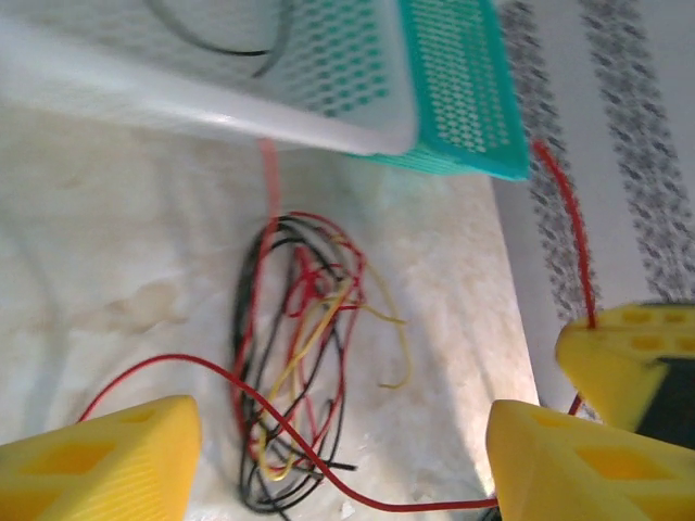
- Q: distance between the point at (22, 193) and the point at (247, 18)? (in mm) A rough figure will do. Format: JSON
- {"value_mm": 220}
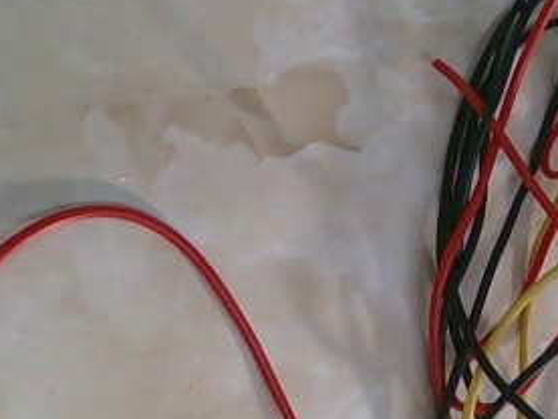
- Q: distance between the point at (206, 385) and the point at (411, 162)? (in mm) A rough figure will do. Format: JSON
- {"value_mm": 97}
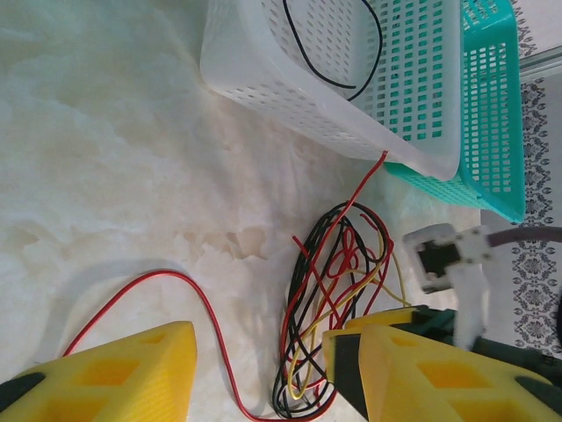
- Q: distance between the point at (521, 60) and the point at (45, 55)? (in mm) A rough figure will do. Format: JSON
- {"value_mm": 869}
